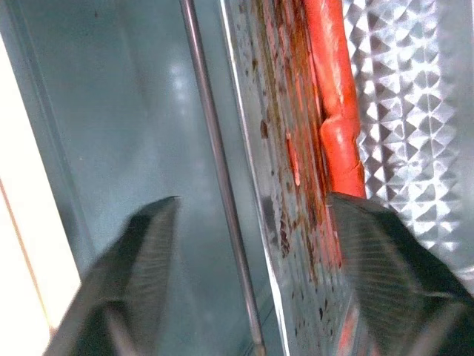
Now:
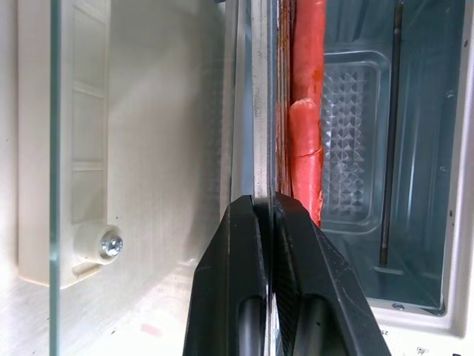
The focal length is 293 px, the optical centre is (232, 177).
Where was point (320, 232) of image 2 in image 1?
on the gripper
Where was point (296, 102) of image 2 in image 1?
moved
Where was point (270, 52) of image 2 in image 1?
moved
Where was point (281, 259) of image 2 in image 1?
on the gripper
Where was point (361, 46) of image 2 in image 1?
out of view
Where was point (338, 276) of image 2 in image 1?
on the gripper
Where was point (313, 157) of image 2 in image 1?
moved
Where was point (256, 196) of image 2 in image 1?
moved
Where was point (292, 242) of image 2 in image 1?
on the gripper
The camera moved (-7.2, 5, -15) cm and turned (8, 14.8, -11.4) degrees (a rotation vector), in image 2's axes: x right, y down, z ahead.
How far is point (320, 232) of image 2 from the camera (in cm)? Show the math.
Same point in image 1: it moves with the camera, so can't triangulate
Estimated depth: about 7.1 cm
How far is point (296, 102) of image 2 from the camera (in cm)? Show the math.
Same point in image 1: it moved, so can't triangulate
Estimated depth: about 12.2 cm
